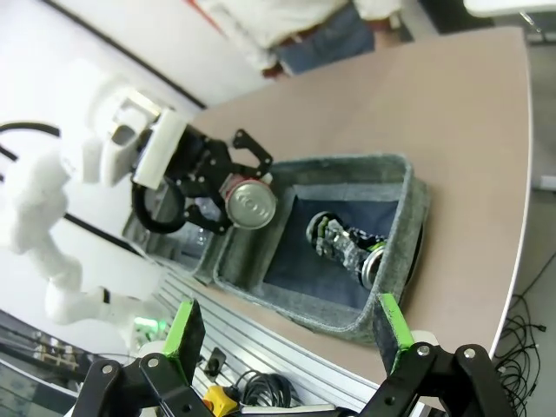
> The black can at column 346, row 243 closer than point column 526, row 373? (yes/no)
Yes.
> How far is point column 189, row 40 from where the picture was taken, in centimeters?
153.9cm.
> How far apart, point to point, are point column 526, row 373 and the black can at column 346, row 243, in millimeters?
896mm.
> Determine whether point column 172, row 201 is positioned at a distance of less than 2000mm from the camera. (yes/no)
Yes.
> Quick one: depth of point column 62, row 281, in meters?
0.777m.
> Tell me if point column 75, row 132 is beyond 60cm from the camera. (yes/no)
No.
